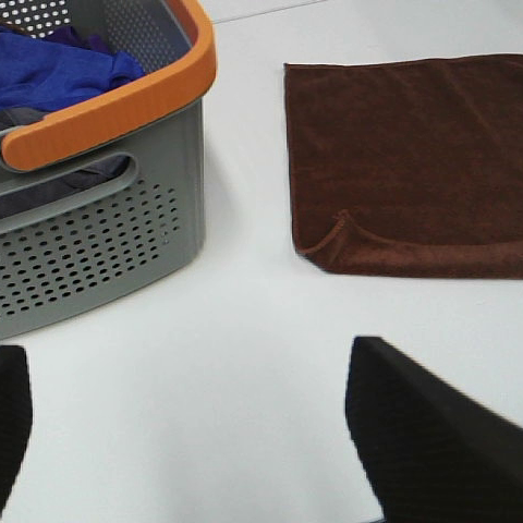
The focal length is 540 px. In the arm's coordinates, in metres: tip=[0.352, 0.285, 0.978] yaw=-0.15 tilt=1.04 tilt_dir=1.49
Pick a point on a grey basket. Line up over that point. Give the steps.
Grey basket: pixel (17, 275)
Spot straight below the gripper: below the picture
Gap right in the picture ≈ -0.127 m
Gap up in the picture ≈ 0.154 m
Picture right, in the arm's axes = (cos(yaw), sin(yaw)) = (cos(-0.15), sin(-0.15)) = (0.989, -0.149)
Picture up, in the arm's axes = (-sin(yaw), cos(yaw)) = (0.149, 0.989)
Move = gap right × picture right + gap up × picture up = -0.127 × (0.989, -0.149) + 0.154 × (0.149, 0.989) = (-0.103, 0.171) m
New position = tip + move = (0.352, 0.285) + (-0.103, 0.171) = (0.249, 0.456) m
Length of the move = √((-0.103)² + 0.171²) = 0.200 m
Lined up before the move (within 0.02 m)? 0.200 ≥ 0.02, so no
